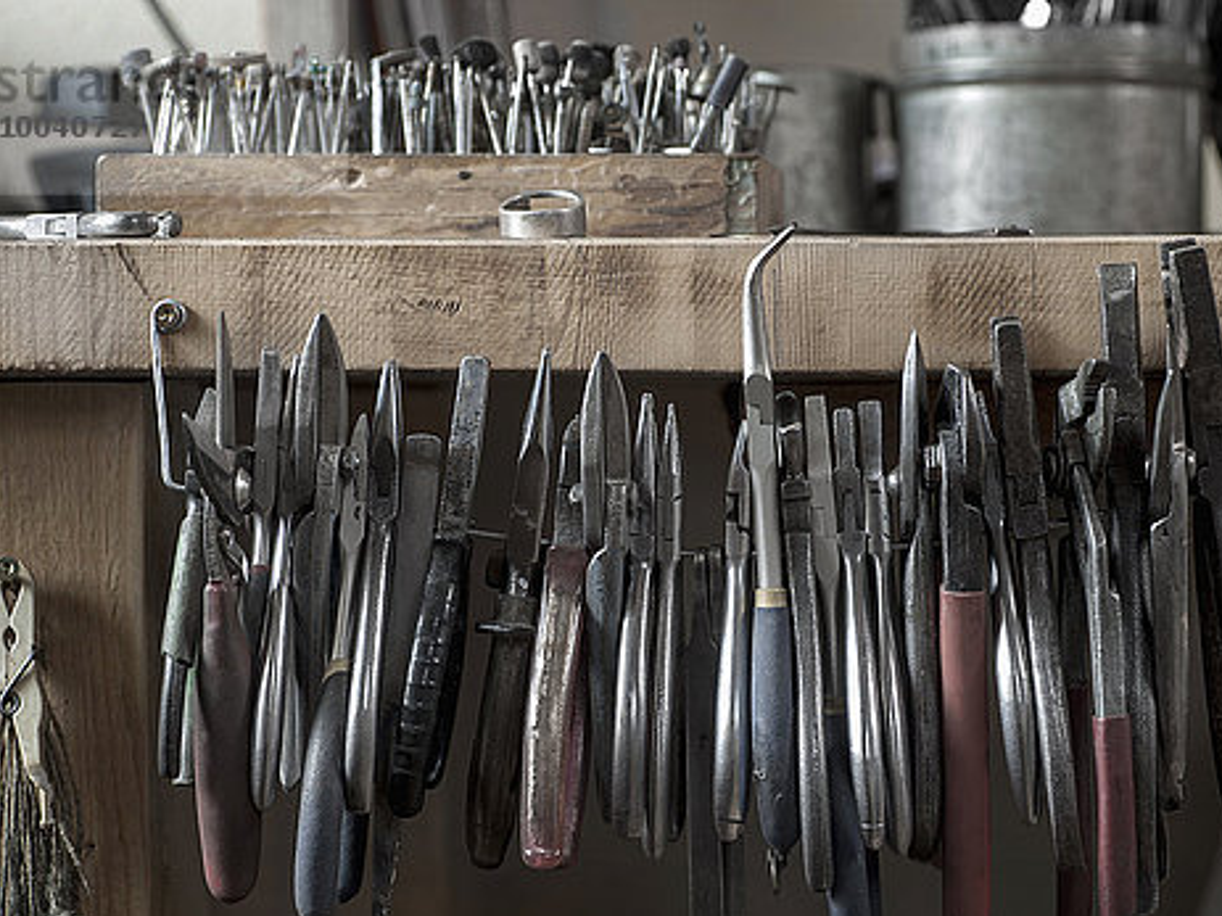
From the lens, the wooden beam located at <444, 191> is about 78.6 centimetres away.
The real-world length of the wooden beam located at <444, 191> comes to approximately 19.3 centimetres.
